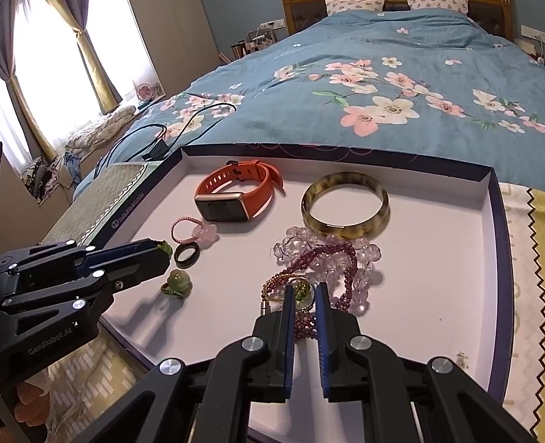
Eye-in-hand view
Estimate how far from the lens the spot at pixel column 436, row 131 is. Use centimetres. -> Roughly 33.8 cm
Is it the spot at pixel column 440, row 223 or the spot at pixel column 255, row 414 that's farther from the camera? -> The spot at pixel column 440, row 223
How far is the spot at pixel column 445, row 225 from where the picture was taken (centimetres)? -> Roughly 14.9 cm
